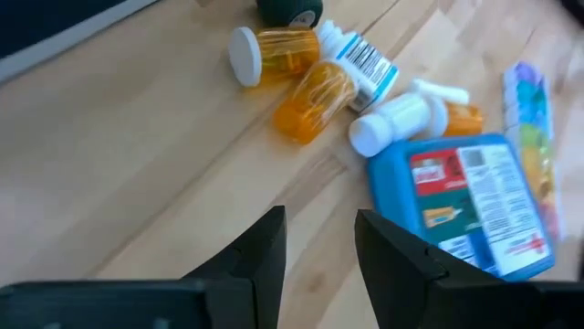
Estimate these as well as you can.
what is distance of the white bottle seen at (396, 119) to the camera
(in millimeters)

270 mm

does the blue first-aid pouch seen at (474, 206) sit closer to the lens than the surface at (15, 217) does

No

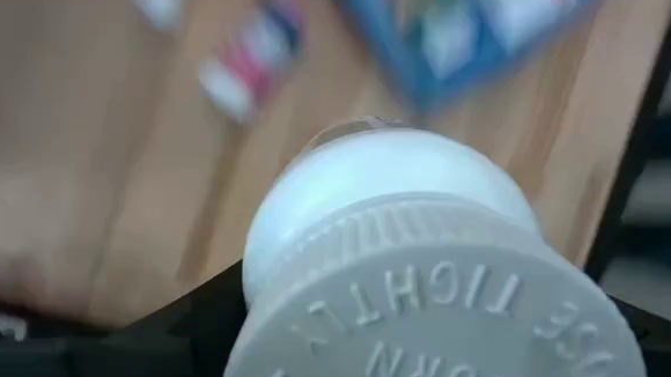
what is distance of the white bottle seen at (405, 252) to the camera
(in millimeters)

49 mm

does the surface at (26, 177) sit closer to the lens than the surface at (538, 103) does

Yes

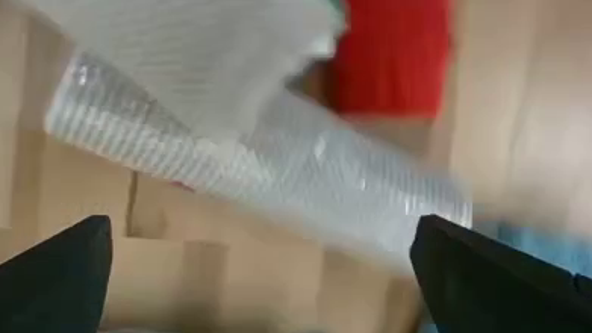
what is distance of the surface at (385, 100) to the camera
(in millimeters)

200 mm

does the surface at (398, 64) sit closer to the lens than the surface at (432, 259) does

No

